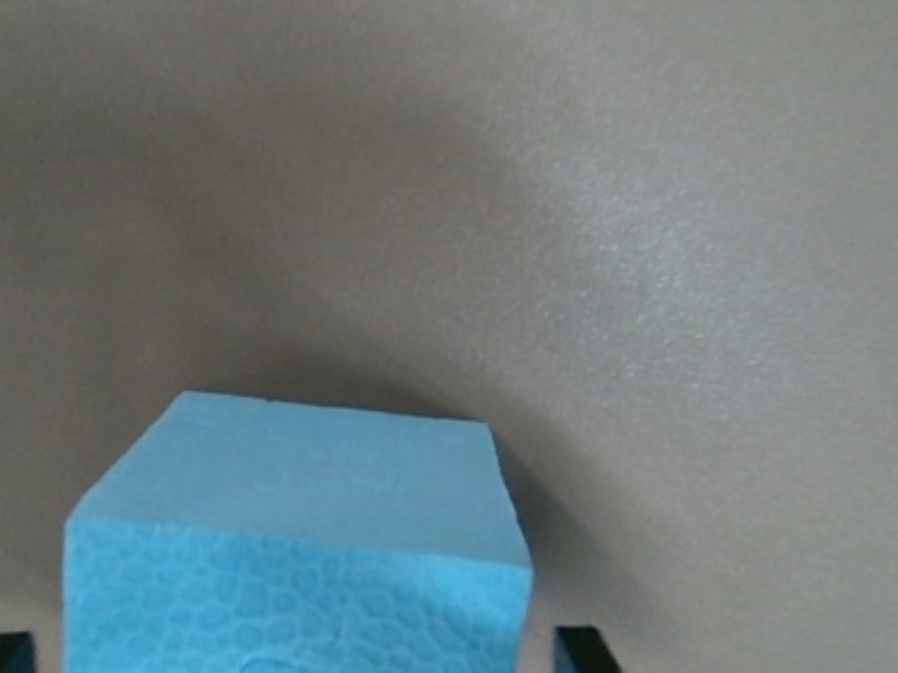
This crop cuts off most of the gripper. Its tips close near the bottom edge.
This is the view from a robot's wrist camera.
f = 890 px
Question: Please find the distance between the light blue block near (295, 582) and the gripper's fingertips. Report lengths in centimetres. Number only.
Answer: 6.3

